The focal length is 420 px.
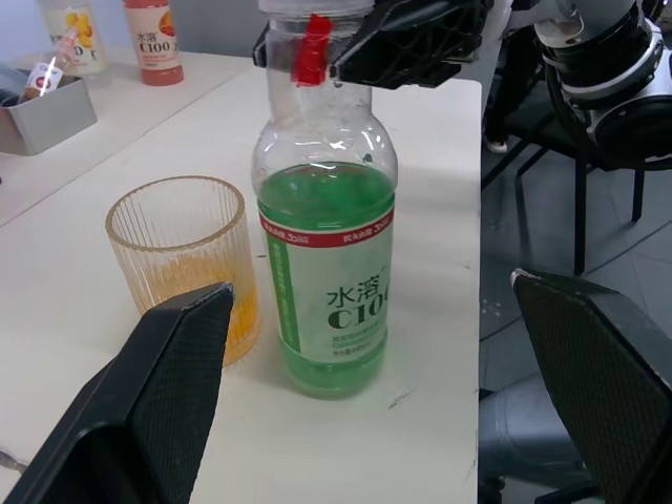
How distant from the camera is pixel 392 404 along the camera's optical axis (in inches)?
9.01

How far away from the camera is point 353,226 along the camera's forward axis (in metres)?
0.172

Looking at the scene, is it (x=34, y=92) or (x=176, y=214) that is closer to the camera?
(x=176, y=214)

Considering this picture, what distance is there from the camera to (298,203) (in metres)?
0.169

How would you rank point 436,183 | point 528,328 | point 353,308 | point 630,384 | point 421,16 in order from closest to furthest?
1. point 630,384
2. point 528,328
3. point 421,16
4. point 353,308
5. point 436,183

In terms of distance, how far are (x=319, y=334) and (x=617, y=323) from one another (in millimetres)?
150

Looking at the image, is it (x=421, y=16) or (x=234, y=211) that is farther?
(x=234, y=211)

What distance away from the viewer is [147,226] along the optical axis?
0.732 feet

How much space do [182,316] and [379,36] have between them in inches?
4.42

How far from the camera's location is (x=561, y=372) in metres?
0.081

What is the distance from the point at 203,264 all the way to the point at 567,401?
161 millimetres

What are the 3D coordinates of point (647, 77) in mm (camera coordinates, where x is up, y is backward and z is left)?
(117, -274, -212)

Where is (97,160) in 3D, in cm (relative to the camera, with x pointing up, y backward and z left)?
(9.7, -44.1, 25.7)

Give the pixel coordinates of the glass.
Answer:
[186,261]

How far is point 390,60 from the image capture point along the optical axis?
0.146 metres

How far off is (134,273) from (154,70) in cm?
51.5

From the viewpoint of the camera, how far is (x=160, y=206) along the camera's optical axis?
22.8 centimetres

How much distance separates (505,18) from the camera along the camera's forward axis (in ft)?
0.652
